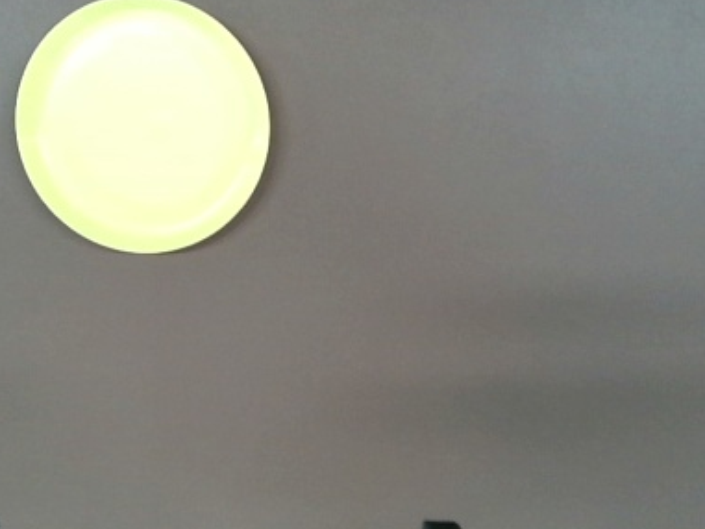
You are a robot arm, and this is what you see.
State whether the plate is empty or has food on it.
It is empty.
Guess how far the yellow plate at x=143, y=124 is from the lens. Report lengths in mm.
The camera is 518 millimeters from the yellow plate at x=143, y=124.
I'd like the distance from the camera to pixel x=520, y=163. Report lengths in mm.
Around 559 millimeters.
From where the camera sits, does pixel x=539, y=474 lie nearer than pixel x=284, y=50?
no
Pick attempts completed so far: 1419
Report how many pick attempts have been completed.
1419 pick attempts have been completed so far.
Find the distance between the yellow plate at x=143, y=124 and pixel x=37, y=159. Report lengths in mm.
That's roughly 83 millimeters.
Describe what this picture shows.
A round, pale yellow-green plate sits in the upper left of a plain gray surface, with a small black object just visible at the bottom edge.
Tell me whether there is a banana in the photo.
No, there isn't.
